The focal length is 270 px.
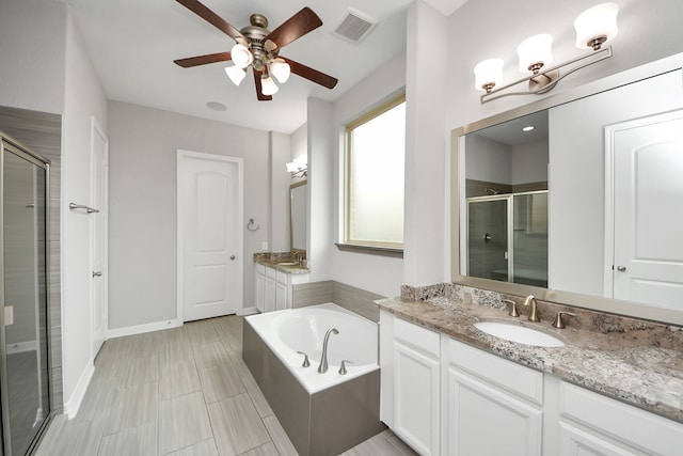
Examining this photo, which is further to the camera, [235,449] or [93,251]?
[93,251]

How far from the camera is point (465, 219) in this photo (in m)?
1.79

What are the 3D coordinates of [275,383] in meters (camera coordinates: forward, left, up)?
(1.82, 0.45, -1.07)

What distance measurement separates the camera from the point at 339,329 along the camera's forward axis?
262 centimetres

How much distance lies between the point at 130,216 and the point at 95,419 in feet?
7.11

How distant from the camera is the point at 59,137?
1744mm

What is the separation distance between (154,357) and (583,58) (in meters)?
3.88

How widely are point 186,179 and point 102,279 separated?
1445 millimetres

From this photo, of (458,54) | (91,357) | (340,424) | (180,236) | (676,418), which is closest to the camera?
(676,418)

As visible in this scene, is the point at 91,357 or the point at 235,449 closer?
the point at 235,449

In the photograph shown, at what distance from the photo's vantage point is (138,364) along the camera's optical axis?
249 centimetres

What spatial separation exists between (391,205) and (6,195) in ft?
7.88

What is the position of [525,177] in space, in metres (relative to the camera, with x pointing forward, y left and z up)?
(1.47, -1.01, 0.28)

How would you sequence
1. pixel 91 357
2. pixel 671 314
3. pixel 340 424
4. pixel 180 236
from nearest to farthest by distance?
1. pixel 671 314
2. pixel 340 424
3. pixel 91 357
4. pixel 180 236

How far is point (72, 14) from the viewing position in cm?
184

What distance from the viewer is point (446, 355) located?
1.28m

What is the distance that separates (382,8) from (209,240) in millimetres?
3260

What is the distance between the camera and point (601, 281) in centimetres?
121

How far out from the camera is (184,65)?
1820 millimetres

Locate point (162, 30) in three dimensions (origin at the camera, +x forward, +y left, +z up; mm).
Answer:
(2010, 1351, 1492)

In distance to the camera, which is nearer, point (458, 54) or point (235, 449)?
point (235, 449)

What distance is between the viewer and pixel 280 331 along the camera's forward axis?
2.42 metres

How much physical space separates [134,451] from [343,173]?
8.82 ft
